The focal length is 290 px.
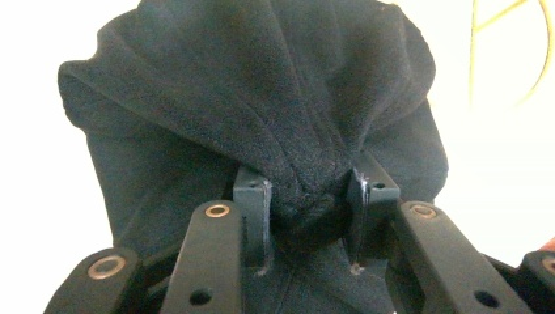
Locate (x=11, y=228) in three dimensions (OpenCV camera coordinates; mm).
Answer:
(-204, 54, 216)

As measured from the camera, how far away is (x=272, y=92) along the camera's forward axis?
0.100m

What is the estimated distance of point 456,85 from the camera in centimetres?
25.4

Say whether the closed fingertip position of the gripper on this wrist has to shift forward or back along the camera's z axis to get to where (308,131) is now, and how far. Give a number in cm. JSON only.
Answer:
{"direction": "back", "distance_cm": 1.9}

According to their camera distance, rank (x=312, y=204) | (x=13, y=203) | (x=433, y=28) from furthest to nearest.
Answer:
1. (x=433, y=28)
2. (x=13, y=203)
3. (x=312, y=204)

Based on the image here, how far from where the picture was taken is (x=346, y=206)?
9.1 cm

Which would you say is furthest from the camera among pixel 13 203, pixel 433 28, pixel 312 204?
pixel 433 28

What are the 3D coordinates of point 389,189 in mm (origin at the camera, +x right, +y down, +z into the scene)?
(31, 9, 79)

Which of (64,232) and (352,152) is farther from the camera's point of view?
(64,232)

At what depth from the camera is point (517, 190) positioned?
255 millimetres

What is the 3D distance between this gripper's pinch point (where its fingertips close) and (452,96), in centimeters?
21.2

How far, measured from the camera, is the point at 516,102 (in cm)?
25.9

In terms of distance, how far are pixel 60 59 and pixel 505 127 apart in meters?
0.386

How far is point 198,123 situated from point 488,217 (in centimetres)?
27.3

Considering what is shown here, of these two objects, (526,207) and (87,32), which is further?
(526,207)

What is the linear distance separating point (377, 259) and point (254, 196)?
0.136 feet

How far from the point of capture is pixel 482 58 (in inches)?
10.17

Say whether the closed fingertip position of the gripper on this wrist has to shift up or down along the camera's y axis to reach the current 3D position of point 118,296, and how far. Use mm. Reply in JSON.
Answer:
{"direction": "down", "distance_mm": 18}

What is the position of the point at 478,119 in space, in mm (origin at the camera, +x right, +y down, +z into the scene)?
(181, -34, 255)

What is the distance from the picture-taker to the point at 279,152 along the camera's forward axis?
90 millimetres

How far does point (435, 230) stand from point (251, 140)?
0.056m

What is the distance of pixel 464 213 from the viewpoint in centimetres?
24.9

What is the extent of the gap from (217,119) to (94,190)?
7.21 inches

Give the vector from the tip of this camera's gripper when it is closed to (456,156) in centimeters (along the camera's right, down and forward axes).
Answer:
(14.8, -0.8, 13.6)

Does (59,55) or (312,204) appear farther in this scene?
(59,55)

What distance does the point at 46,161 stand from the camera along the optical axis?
0.221 meters
